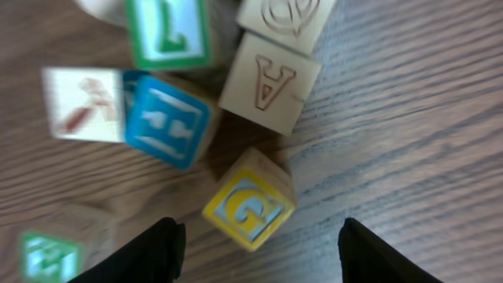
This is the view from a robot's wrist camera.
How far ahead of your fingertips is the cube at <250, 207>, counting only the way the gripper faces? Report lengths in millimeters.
14mm
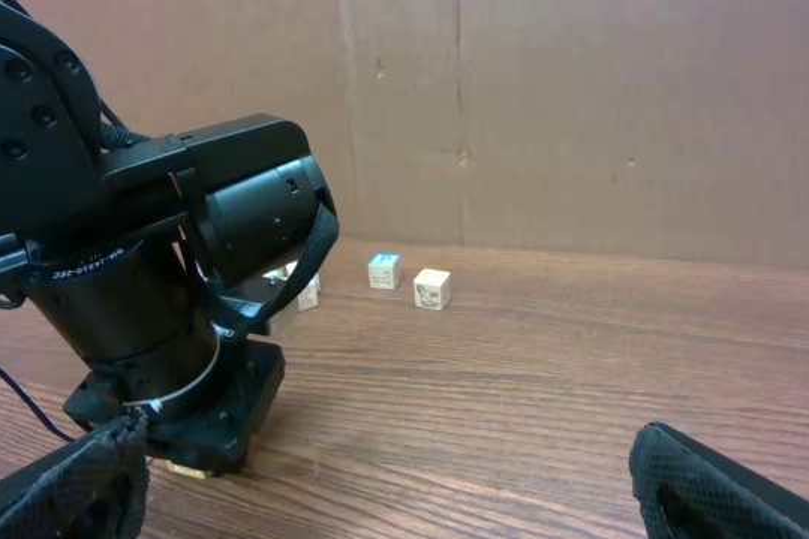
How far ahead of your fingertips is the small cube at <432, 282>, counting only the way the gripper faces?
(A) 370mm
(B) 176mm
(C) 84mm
A
